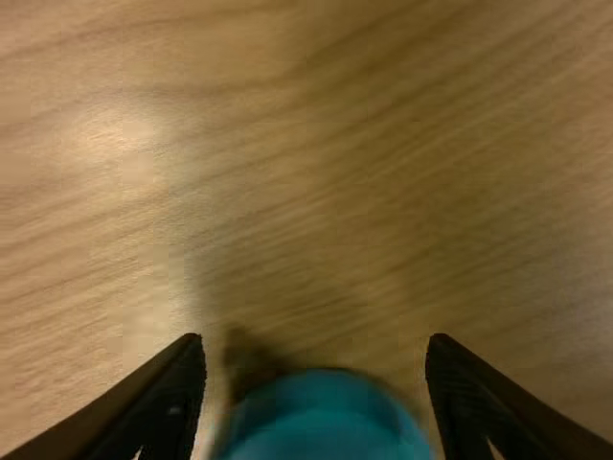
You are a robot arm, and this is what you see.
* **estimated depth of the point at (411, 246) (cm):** 10.7
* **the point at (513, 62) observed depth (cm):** 10.5
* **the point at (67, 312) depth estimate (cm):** 10.5
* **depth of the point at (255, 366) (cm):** 10.8
